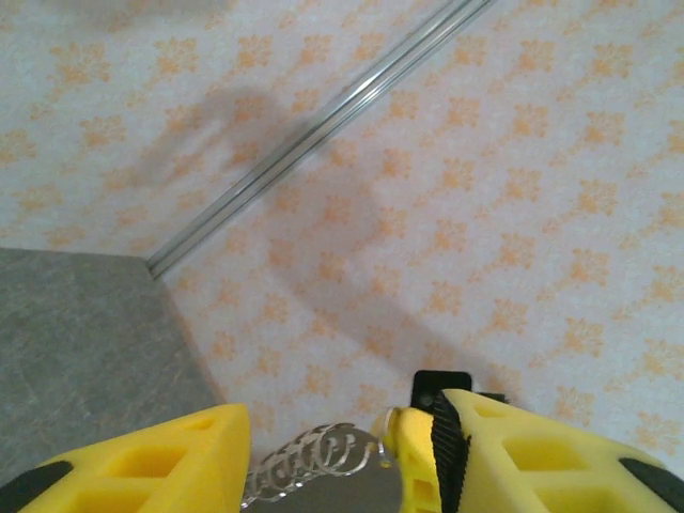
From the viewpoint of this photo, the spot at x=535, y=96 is 59.9 cm away.
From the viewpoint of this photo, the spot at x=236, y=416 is 8.2 cm away.
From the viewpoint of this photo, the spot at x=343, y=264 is 68.7 cm away.
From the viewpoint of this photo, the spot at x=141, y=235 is 70.9 cm away.
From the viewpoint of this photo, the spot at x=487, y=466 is 6.1 cm away.
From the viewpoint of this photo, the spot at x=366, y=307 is 67.0 cm away.
